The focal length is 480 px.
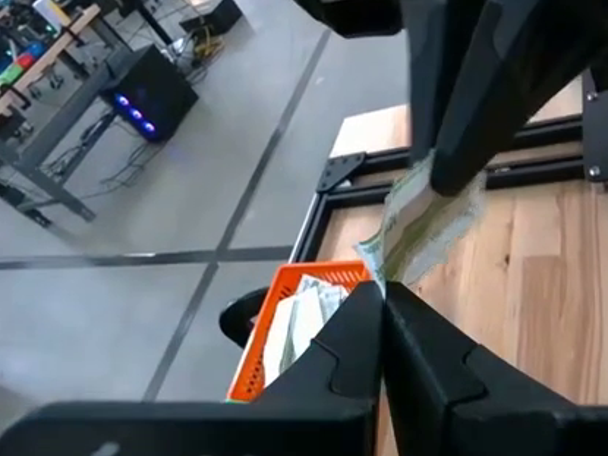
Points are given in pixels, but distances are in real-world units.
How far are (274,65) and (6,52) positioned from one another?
178.2 centimetres

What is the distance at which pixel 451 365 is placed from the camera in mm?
66

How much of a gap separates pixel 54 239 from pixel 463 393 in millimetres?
3738

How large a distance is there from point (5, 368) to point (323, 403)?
3114mm

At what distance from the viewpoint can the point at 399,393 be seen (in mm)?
85

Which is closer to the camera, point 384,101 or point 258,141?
point 384,101

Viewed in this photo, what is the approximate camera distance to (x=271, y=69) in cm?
322.2

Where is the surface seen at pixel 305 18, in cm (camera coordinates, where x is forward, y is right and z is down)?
(347.6, 1.4, -153.5)

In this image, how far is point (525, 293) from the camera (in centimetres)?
40.2

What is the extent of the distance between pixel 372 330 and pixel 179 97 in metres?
3.643

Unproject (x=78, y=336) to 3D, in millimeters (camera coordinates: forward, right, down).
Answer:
(2457, -1118, 540)

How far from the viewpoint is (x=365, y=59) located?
2614 millimetres

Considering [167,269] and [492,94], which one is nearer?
[492,94]

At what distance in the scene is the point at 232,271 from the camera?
6.830ft

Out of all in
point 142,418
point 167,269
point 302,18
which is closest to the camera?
point 142,418

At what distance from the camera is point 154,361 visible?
6.557 feet

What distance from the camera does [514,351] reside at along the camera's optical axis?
1.239 feet

